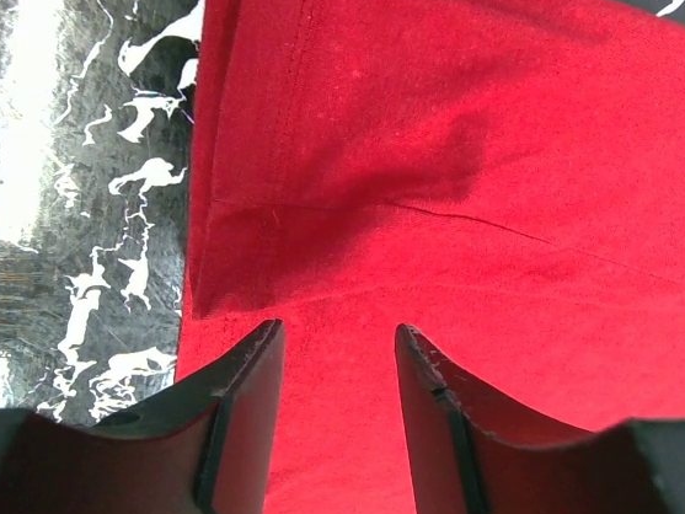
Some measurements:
The distance between the lens and the spot at x=592, y=114 is 18.7 cm.
Measured from the camera, the closer of the spot at x=402, y=139 and the spot at x=459, y=360 is the spot at x=402, y=139.
The distance from the camera to the spot at x=475, y=139 is 17.6 cm.
From the look of it, the spot at x=363, y=162 is 16.8 cm from the camera.
A string stretched from the spot at x=312, y=417 to the spot at x=592, y=114 would measure 17.9 cm.
